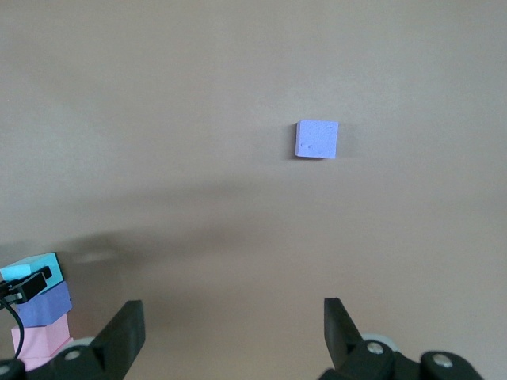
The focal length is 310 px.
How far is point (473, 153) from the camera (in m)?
0.55
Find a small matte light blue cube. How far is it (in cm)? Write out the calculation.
Pixel: (315, 134)
Edges: (297, 137), (337, 140)
Span in pixels = sqrt((337 - 297)**2 + (140 - 137)**2) = 40 px
Real span ~ 6.5 cm
Depth = focal length * real span / span in pixels = 310 * 6.5 / 40 = 50.4 cm
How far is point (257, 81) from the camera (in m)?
0.54
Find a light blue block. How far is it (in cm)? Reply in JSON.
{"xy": [25, 267], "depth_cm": 51.8}
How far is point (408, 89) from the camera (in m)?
0.53
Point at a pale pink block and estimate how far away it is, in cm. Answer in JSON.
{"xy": [43, 340], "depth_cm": 54.0}
